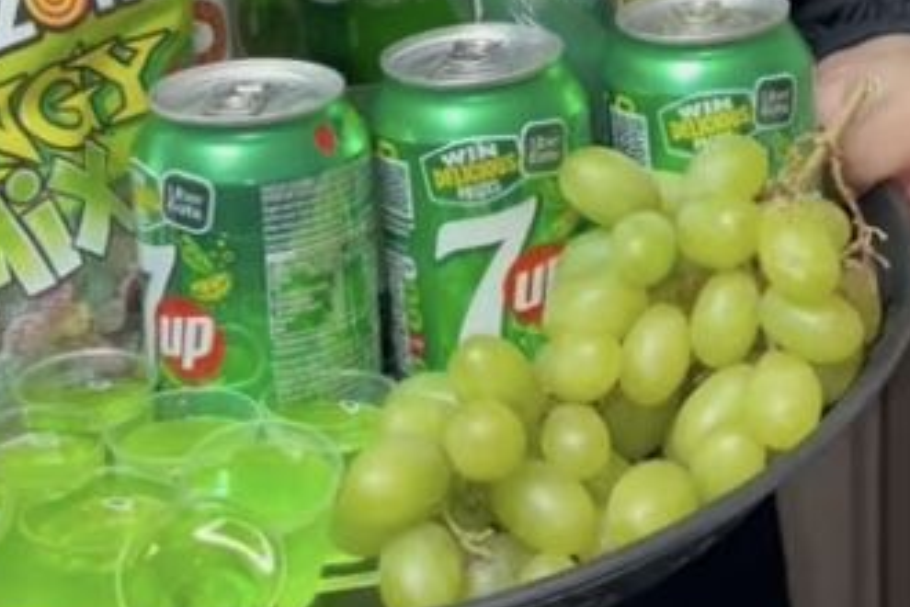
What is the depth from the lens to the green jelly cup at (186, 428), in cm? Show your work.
Edges: (113, 464), (231, 390)
Actual size across the view ≈ 4.3 cm
Apparent size = √((231 − 113)² + (464 − 390)²) = 139 px
Focal length ≈ 2030 px
Distance from the camera = focal length × actual size / apparent size = 2030 × 4.3 / 139 = 62.8 cm
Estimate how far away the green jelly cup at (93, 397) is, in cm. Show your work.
Edges: (17, 397), (153, 389)
Actual size across the view ≈ 4.4 cm
Apparent size = √((153 − 17)² + (397 − 389)²) = 136 px
Distance from the camera = focal length × actual size / apparent size = 2030 × 4.4 / 136 = 65.7 cm
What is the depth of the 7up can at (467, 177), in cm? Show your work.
Edges: (485, 21), (516, 345)
Actual size across the view ≈ 10.2 cm
Apparent size = √((516 − 485)² + (345 − 21)²) = 325 px
Distance from the camera = focal length × actual size / apparent size = 2030 × 10.2 / 325 = 63.7 cm
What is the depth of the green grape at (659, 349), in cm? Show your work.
Edges: (656, 303), (656, 407)
Actual size across the view ≈ 3.2 cm
Apparent size = 407 − 303 = 104 px
Distance from the camera = focal length × actual size / apparent size = 2030 × 3.2 / 104 = 62.5 cm
